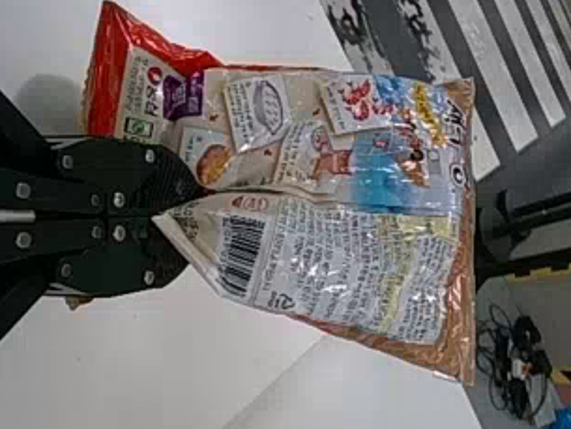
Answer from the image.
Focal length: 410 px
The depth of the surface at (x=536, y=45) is 3.618 metres.
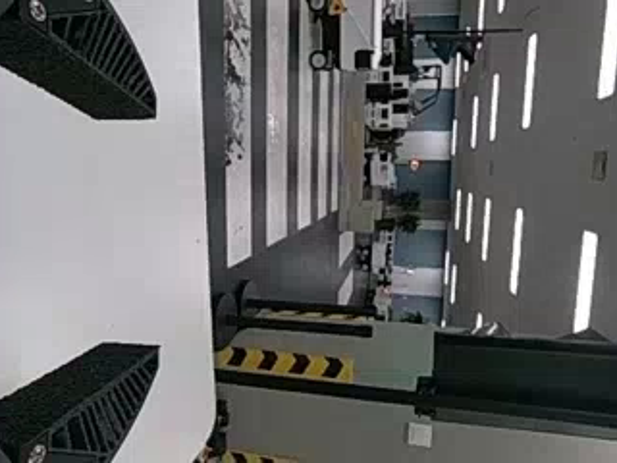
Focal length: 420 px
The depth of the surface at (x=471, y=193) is 10.145 metres.
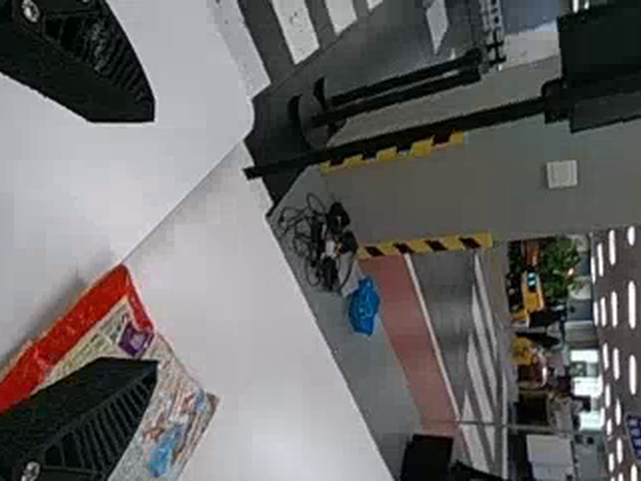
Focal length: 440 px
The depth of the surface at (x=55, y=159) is 0.322 metres.
